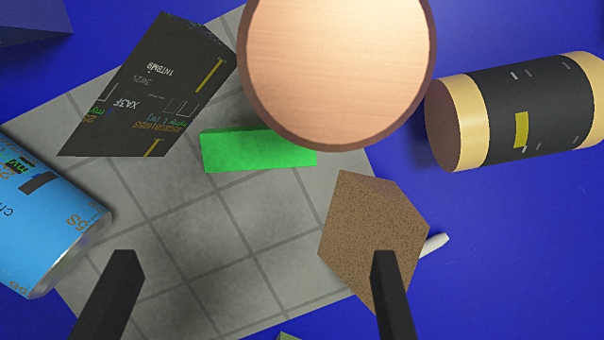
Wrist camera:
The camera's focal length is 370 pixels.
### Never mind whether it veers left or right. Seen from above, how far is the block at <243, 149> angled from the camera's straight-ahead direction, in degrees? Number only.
89

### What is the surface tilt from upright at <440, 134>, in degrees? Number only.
0

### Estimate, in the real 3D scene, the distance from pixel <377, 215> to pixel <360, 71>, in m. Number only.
0.123

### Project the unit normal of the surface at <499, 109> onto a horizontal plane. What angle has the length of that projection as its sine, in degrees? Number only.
20

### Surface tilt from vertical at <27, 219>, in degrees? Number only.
46

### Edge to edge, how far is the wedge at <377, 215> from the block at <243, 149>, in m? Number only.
0.018

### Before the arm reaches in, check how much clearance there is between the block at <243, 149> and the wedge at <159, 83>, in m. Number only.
0.009

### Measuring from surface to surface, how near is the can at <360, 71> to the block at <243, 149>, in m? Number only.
0.009

